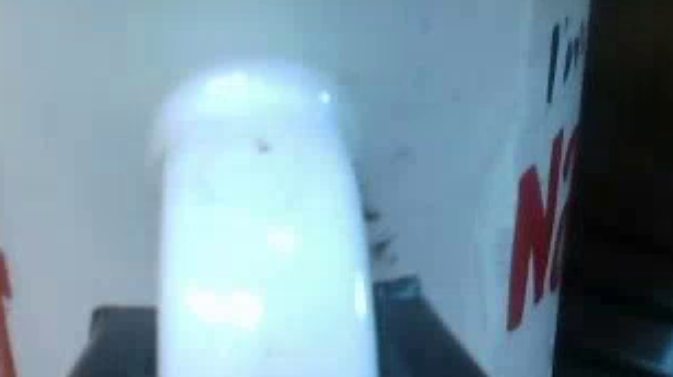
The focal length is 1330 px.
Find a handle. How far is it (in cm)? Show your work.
Position in the image: (268, 353)
Opposite edges: (158, 330), (371, 328)
Size in the image = √((371 − 158)² + (330 − 328)²) = 213 px
Physical size ≈ 1.6 cm
Distance from the camera = focal length × physical size ÷ size in the image = 1330 × 1.6 ÷ 213 = 10.0 cm
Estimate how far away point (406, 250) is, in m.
0.143
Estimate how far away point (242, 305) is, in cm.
9.9
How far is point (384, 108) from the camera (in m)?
0.133
